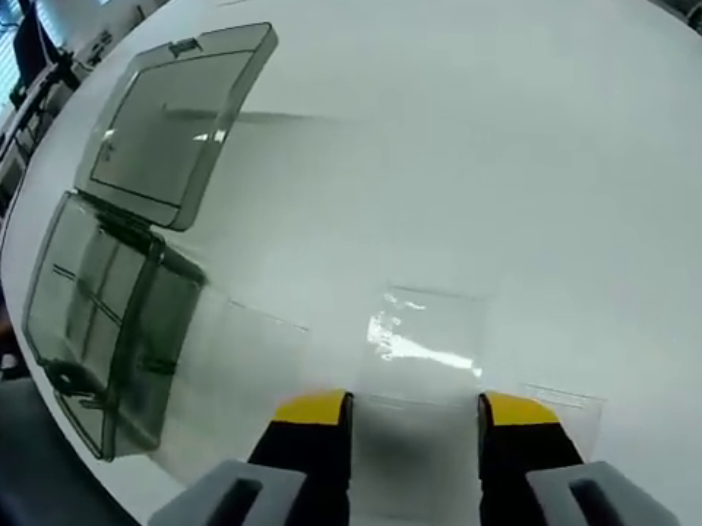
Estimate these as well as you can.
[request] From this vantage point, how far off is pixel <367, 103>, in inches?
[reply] Depth: 7.3 in.
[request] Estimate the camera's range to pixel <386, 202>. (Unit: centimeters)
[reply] The depth is 15.6 cm.
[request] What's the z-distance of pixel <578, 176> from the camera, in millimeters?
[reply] Roughly 142 mm from the viewpoint.
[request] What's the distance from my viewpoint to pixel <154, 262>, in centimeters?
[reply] The depth is 11.5 cm.
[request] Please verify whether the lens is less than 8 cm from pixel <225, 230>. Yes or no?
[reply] no
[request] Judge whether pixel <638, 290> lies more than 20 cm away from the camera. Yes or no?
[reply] no
